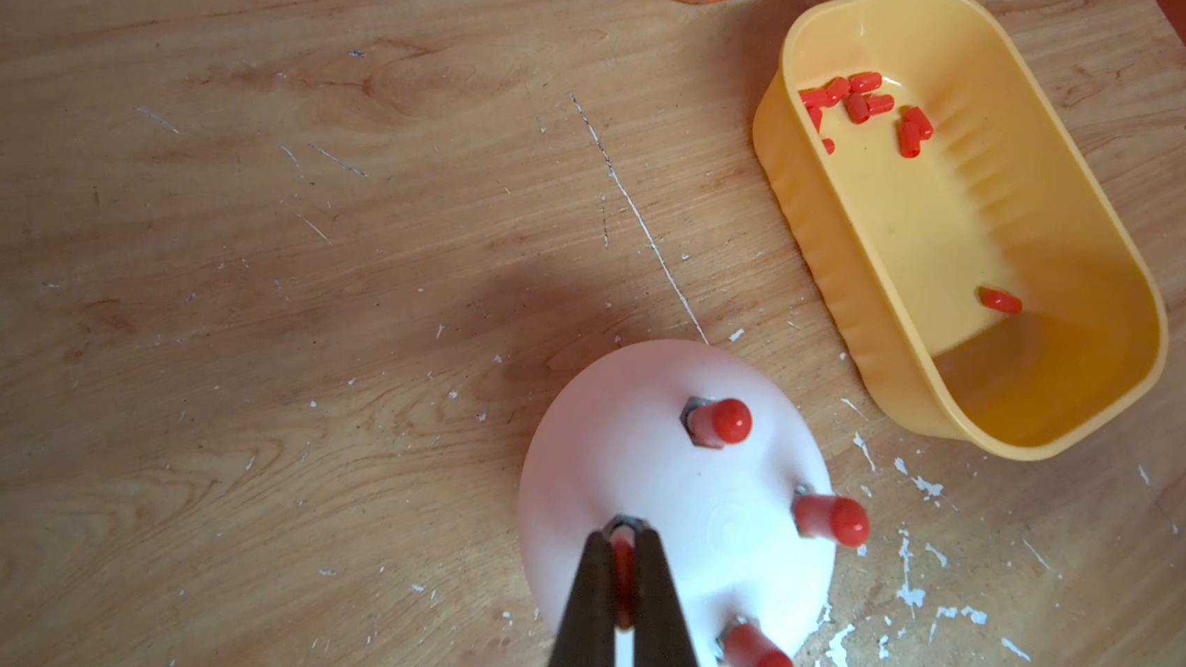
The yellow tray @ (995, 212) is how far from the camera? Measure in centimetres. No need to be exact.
It's roughly 31 centimetres from the lens.
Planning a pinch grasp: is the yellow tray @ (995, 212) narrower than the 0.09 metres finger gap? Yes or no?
no
